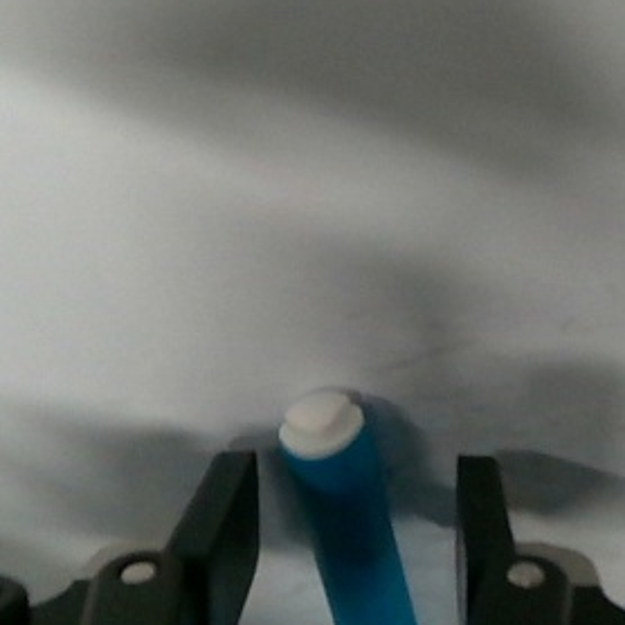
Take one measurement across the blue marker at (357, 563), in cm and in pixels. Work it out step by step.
True size ≈ 1.5 cm
Edge pixels: (320, 575), (398, 552)
Size in the image = √((398 - 320)² + (575 - 552)²) = 81 px
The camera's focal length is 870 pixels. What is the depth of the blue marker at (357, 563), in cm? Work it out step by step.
Distance from the camera = focal length × true size / size in the image = 870 × 1.5 / 81 = 16.1 cm
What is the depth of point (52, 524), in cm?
17.1
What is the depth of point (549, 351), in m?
0.156
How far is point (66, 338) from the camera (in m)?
0.158
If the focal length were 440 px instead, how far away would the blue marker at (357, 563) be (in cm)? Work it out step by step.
Distance from the camera = focal length × true size / size in the image = 440 × 1.5 / 81 = 8.1 cm
